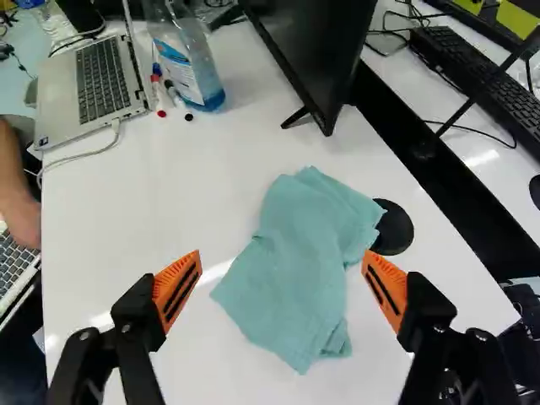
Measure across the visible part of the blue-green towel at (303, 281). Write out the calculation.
True span ≈ 25.0 cm
Edges: (266, 350), (354, 191)
Span in pixels = sqrt((354 - 266)^2 + (350 - 191)^2) = 182 px
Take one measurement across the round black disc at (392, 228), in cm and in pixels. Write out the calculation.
True span ≈ 8.3 cm
Edges: (391, 255), (394, 202)
Span in pixels = sqrt((394 - 391)^2 + (255 - 202)^2) = 53 px
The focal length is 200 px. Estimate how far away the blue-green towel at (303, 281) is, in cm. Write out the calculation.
Distance from the camera = focal length * true span / span in pixels = 200 * 25.0 / 182 = 27.5 cm
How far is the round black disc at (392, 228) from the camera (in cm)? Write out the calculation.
Distance from the camera = focal length * true span / span in pixels = 200 * 8.3 / 53 = 31.3 cm
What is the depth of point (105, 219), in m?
0.322
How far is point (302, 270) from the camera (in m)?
0.261
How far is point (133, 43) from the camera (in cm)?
30.4
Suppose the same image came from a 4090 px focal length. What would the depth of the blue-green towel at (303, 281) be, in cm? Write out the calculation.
Distance from the camera = focal length * true span / span in pixels = 4090 * 25.0 / 182 = 561.8 cm
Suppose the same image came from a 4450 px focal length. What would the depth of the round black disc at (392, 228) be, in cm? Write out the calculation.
Distance from the camera = focal length * true span / span in pixels = 4450 * 8.3 / 53 = 696.9 cm
